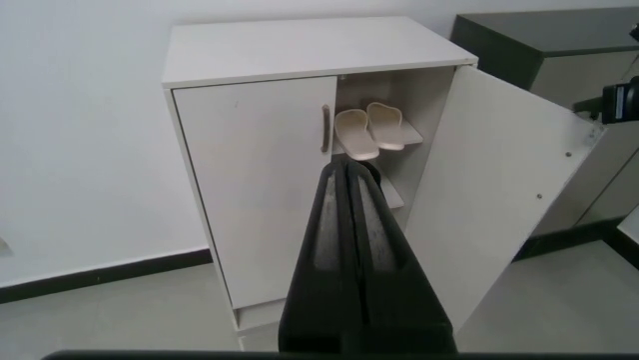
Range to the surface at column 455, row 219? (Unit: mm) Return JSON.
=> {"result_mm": 727}
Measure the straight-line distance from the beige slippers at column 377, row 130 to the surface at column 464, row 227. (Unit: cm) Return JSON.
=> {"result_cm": 28.0}
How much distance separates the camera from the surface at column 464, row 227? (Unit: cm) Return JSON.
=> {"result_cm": 70.7}
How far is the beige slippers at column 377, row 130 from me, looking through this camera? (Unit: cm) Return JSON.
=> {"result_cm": 73.8}
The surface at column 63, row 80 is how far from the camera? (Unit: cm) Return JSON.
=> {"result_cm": 66.7}
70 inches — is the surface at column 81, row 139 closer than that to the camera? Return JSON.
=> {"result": true}
